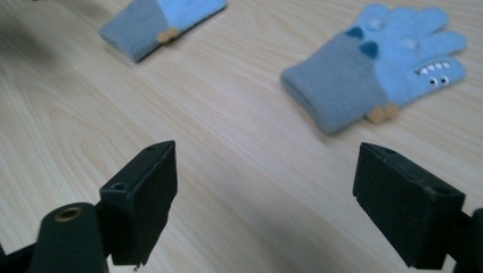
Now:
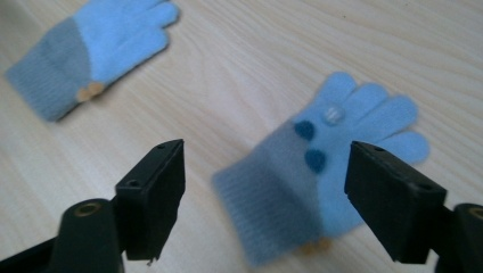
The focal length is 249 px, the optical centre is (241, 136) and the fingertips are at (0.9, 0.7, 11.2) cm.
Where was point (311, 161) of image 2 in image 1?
[366, 49]
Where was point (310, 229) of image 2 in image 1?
[376, 95]
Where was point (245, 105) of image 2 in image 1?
[297, 34]
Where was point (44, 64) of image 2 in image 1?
[130, 20]
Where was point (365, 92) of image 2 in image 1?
[398, 11]
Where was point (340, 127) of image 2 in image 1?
[383, 32]
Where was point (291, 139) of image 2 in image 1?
[344, 41]
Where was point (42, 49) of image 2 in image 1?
[128, 12]
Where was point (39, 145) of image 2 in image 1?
[123, 79]
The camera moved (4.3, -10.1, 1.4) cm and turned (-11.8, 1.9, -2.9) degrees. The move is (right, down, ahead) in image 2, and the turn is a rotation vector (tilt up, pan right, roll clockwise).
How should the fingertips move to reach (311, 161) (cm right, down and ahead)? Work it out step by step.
Match in image 1: (366, 49)
Lens distortion: small
Without the rotation = (366, 49) rotated by (11.8, -1.9, 2.9) degrees = (373, -5)
Parallax in y = -5 − 161 = -166 px
Pixels from centre = -5 − 136 = -141 px
Depth = (focal length × move down − pixels from centre × move ahead) ÷ parallax = (249 × (-10.1) − (-141) × 1.4) ÷ (-166) = (-2514.9 − (-197.4)) ÷ (-166) = -2317.5 ÷ (-166) = 14.0 cm
Right of the camera = (x − centre x) × depth ÷ focal length = (311 − 241) × 14.0 ÷ 249 = 3.9 cm
Down from the camera = (y − centre y) × depth ÷ focal length = (161 − 136) × 14.0 ÷ 249 = 1.4 cm
From the fingertips = (right, down, depth) − fingertips = (3.9, 1.4, 14.0) − (0.9, 0.7, 11.2) = (3.0, 0.7, 2.8) cm
Between the fingers? no
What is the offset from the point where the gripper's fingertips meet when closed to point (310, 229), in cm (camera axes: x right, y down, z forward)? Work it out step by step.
Match in image 1: (376, 95)
Lens distortion: small
Without the rotation = (376, 95) rotated by (11.8, -1.9, 2.9) degrees = (376, 48)
Parallax in y = 48 − 229 = -181 px
Pixels from centre = 48 − 136 = -88 px
Depth = (focal length × move down − pixels from centre × move ahead) ÷ parallax = (249 × (-10.1) − (-88) × 1.4) ÷ (-181) = (-2514.9 − (-123.2)) ÷ (-181) = -2391.7 ÷ (-181) = 13.2 cm
Right of the camera = (x − centre x) × depth ÷ focal length = (310 − 241) × 13.2 ÷ 249 = 3.7 cm
Down from the camera = (y − centre y) × depth ÷ focal length = (229 − 136) × 13.2 ÷ 249 = 4.9 cm
From the fingertips = (right, down, depth) − fingertips = (3.7, 4.9, 13.2) − (0.9, 0.7, 11.2) = (2.8, 4.2, 2.0) cm
Between the fingers? no
